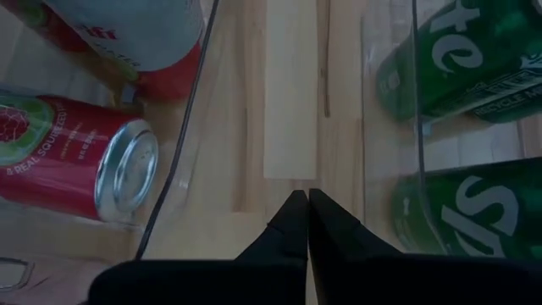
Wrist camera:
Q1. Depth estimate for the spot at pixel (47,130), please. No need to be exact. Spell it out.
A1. One hundred thirty-six millimetres

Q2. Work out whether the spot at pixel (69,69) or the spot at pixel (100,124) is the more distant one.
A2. The spot at pixel (69,69)

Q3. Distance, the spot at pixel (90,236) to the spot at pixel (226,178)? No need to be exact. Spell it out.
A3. One hundred three millimetres

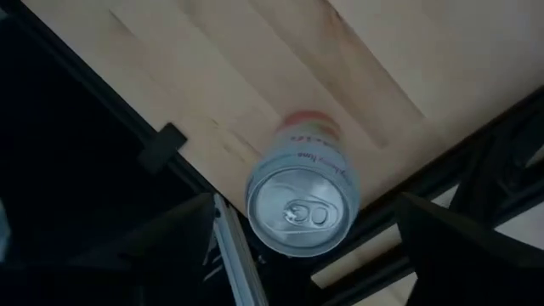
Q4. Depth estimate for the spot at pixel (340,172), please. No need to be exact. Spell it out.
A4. One hundred thirty-nine millimetres

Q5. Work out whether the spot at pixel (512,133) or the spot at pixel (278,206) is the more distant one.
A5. The spot at pixel (512,133)

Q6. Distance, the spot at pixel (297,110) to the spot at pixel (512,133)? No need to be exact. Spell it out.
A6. One hundred sixty-four millimetres

